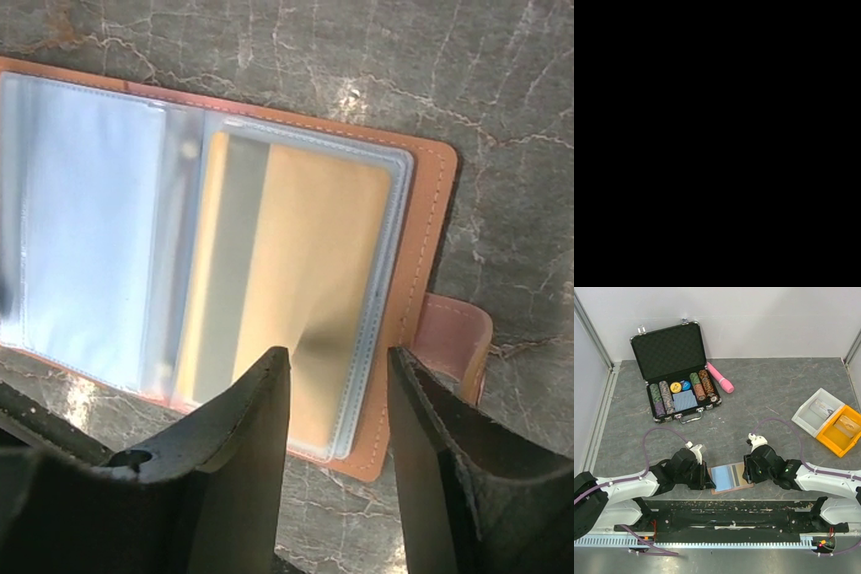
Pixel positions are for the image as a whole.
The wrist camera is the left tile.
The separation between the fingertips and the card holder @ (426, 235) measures 42 mm.
